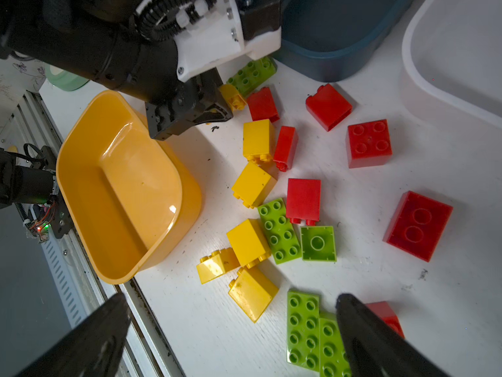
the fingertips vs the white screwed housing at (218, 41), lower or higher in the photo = lower
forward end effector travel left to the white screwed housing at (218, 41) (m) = 0.136
